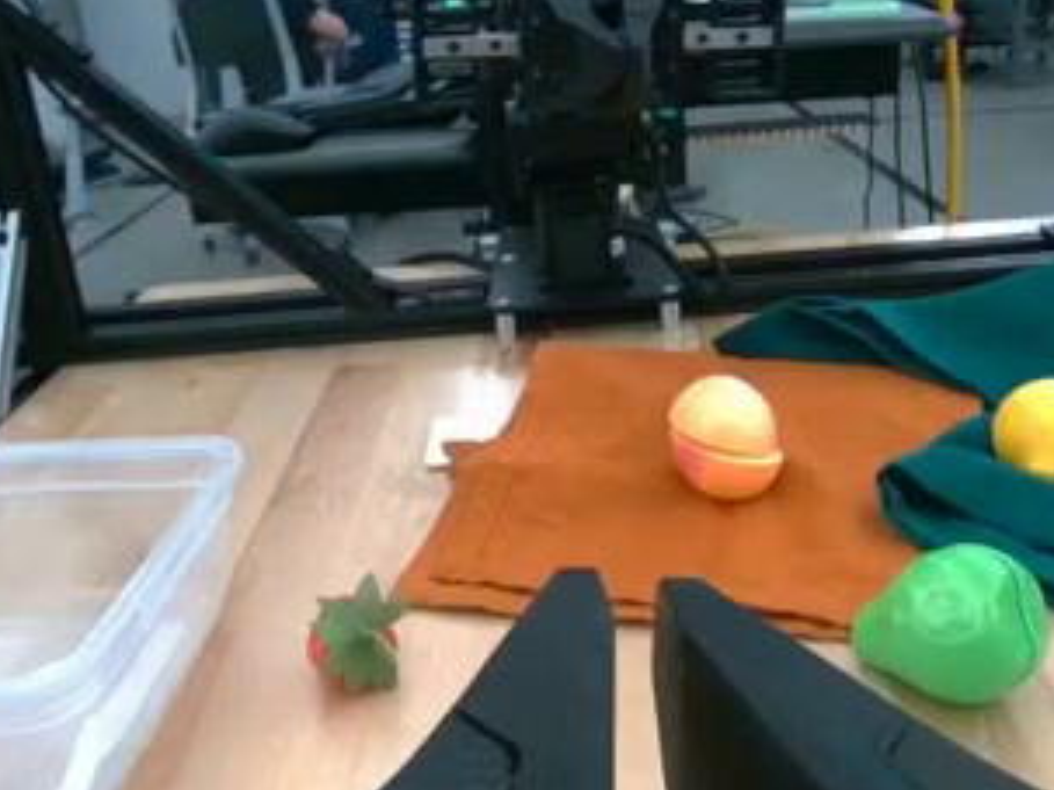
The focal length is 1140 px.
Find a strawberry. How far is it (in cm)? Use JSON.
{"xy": [353, 645], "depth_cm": 39.3}
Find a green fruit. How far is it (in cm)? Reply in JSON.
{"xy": [954, 631], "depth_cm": 35.0}
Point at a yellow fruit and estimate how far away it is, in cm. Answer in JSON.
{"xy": [1048, 433], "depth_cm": 47.7}
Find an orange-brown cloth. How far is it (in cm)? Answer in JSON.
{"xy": [568, 495], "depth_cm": 51.0}
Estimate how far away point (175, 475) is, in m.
0.45
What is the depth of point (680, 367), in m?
0.60
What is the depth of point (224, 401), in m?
0.68
